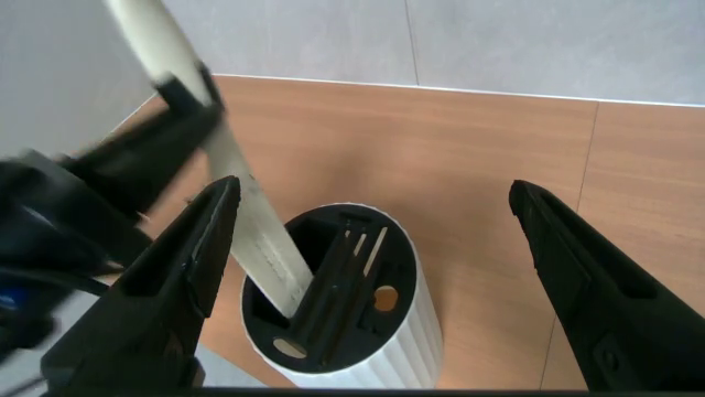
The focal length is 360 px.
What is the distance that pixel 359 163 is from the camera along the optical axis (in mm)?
648

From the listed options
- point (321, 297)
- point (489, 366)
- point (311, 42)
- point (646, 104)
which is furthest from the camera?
point (311, 42)

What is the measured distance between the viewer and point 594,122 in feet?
1.798

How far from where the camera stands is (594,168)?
0.509 metres

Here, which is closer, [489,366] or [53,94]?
[489,366]

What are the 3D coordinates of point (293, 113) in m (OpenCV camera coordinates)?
(-0.127, -0.184, 0.789)

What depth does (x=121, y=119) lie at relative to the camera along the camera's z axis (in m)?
0.946

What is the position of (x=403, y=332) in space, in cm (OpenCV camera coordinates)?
(3.7, 9.5, 25.4)

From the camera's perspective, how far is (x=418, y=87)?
70.5cm

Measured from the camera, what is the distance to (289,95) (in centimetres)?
83.7

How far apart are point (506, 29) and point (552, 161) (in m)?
0.212

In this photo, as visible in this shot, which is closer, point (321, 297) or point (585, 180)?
point (321, 297)

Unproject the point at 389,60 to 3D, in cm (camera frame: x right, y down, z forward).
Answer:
(7.1, -26.1, 68.6)

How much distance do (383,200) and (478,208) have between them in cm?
14.3

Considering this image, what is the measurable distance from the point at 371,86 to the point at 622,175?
47.0 centimetres

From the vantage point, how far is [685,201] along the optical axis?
445mm

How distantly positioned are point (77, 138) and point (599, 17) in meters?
1.082

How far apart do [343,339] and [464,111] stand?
0.513m

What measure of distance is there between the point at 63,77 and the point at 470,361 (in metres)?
1.013

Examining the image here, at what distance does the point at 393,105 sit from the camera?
715mm

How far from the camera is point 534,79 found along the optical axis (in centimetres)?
58.4

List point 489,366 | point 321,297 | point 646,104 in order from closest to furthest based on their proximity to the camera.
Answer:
point 321,297 → point 489,366 → point 646,104

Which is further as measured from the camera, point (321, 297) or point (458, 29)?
point (458, 29)
